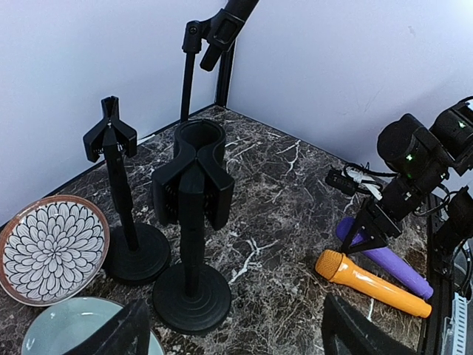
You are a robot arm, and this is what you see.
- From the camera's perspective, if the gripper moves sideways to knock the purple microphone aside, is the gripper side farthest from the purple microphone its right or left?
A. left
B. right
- A
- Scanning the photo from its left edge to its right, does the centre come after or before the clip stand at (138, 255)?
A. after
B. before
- A
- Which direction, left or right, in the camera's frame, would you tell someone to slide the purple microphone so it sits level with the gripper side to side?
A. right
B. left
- B
